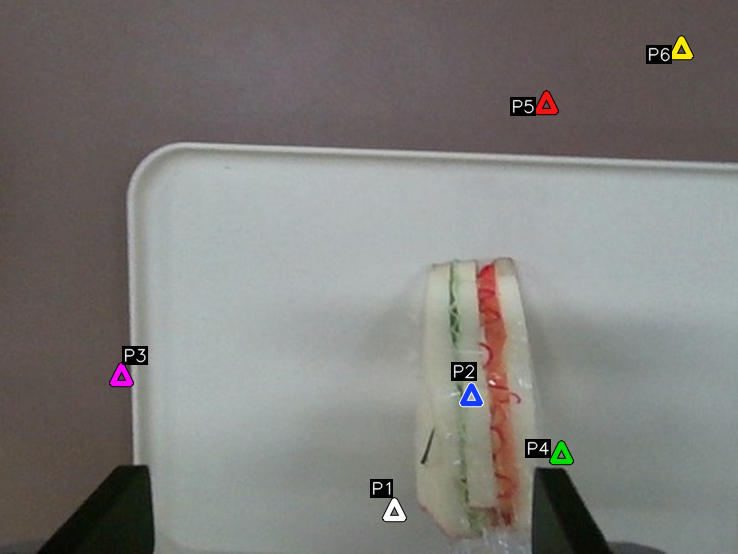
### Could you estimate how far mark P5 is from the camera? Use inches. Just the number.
13.6

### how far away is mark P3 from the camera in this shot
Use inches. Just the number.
15.4

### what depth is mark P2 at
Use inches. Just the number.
12.3

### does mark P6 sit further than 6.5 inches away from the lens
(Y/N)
Y

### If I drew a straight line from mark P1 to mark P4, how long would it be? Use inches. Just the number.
4.1

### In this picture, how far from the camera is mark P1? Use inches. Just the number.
15.3

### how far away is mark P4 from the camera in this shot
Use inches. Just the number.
14.7

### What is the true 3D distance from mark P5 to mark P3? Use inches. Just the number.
11.4

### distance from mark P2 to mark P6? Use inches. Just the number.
8.5

